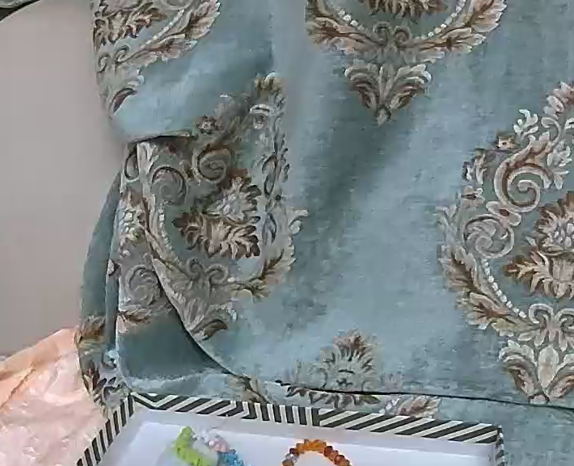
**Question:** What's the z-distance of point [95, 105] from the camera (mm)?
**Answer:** 534mm

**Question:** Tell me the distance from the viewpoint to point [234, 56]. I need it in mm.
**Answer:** 455mm

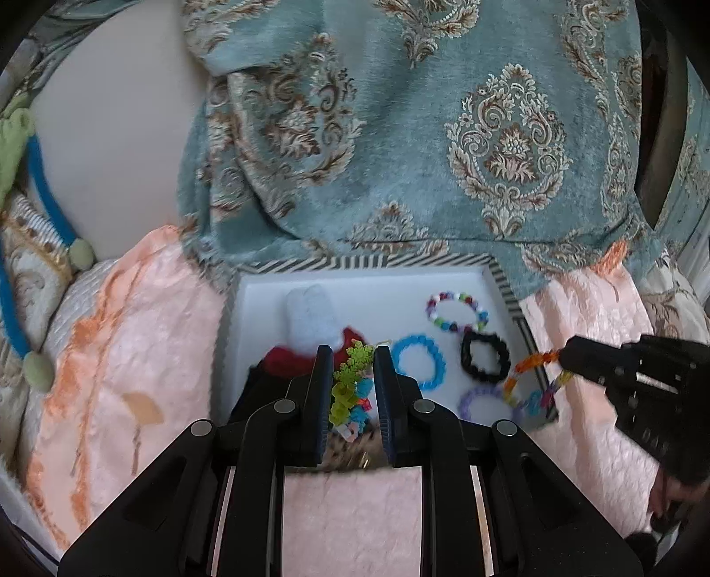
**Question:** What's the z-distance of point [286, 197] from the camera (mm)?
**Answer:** 330mm

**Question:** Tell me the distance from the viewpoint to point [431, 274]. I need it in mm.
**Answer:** 341mm

